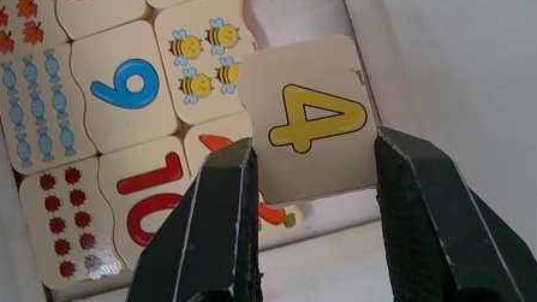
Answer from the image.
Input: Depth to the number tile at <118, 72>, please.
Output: I'd say 141 millimeters.
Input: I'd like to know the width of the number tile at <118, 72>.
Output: Looks like 26 millimeters.
